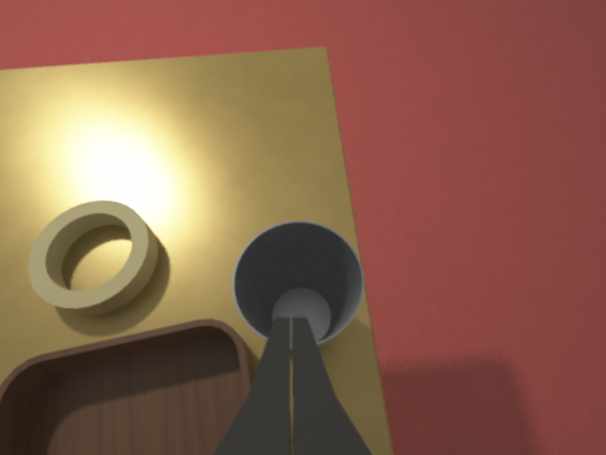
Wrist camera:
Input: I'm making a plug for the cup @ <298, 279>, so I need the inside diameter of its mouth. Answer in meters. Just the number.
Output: 0.082
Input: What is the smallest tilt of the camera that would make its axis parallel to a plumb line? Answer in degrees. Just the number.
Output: 27
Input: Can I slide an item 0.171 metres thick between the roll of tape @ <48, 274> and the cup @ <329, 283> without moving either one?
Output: no
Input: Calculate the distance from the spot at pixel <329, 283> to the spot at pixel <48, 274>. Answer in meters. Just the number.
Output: 0.246
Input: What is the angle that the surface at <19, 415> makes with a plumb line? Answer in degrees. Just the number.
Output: 0
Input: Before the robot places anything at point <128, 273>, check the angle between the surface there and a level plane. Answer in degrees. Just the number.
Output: 1
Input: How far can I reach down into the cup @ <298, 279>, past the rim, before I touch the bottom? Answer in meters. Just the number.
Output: 0.100
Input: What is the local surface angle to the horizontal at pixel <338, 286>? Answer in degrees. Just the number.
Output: 80
